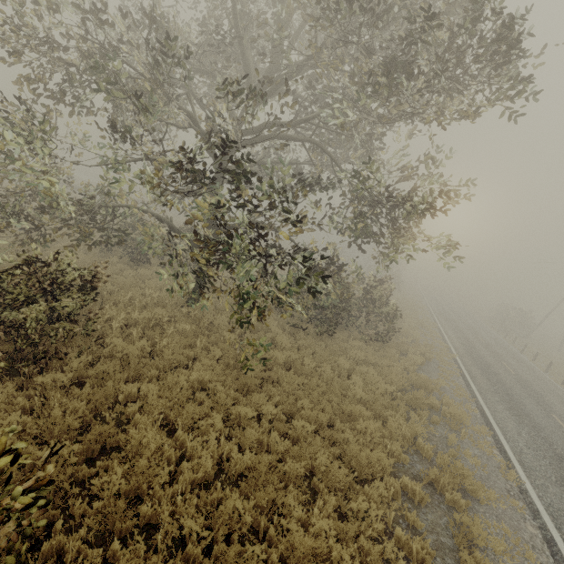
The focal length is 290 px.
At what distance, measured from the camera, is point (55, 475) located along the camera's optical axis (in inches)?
168

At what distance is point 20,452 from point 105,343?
6085 mm

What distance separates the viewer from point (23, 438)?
16.7ft

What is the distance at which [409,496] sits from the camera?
22.0 ft

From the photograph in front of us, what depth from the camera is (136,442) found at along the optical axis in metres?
5.35

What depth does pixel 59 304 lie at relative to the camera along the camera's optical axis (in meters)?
6.10

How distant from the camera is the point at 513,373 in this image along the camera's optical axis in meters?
18.8

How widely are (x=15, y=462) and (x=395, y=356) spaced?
49.7 feet

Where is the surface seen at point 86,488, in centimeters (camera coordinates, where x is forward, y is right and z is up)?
(474, -321, -341)

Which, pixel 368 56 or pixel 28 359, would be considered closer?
pixel 28 359

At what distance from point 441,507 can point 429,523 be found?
0.75 meters

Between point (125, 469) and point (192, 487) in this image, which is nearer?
point (125, 469)

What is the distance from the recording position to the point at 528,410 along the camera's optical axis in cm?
1352

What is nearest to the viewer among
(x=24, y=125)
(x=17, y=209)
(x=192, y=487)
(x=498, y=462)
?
(x=192, y=487)

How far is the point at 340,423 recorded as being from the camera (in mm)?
8561

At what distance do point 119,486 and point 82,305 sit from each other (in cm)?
420

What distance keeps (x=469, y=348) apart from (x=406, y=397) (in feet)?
46.7

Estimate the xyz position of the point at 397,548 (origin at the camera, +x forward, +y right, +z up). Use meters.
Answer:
(5.08, 2.01, -4.64)

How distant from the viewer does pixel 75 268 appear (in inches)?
269

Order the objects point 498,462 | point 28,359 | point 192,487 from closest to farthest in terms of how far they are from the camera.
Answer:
point 192,487 → point 28,359 → point 498,462

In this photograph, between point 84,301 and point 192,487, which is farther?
point 84,301

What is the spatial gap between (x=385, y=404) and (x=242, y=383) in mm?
5145
